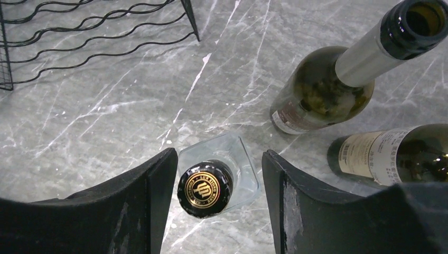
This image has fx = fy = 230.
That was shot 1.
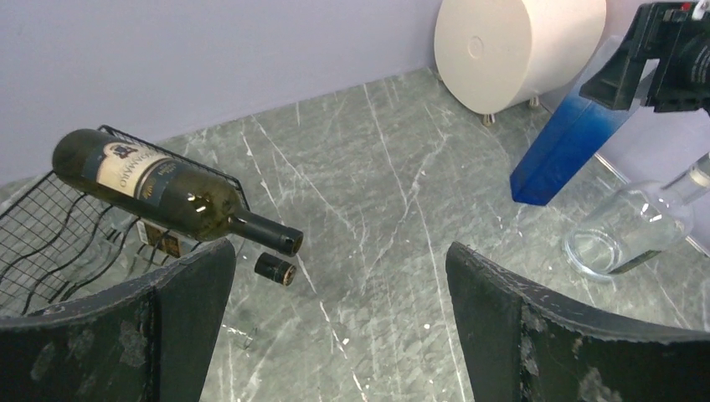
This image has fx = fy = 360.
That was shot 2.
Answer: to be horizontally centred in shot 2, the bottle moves right.
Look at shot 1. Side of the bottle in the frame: right.
